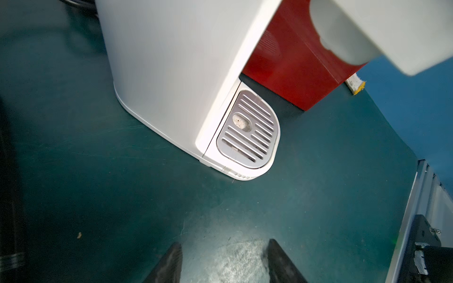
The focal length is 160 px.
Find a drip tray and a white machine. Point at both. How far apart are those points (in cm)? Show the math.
Drip tray: at (247, 137), depth ~ 18.3 cm
White machine: at (180, 46), depth ~ 8.5 cm
Gap across the image ~ 6.6 cm
Depth gap = 18.3 - 8.5 = 9.8 cm
Total distance = sqrt(gap across the image**2 + depth gap**2) = sqrt(6.6**2 + 9.8**2) = 11.8 cm
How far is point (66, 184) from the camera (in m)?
0.128
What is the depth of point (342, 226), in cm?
23.3
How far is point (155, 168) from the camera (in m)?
0.156
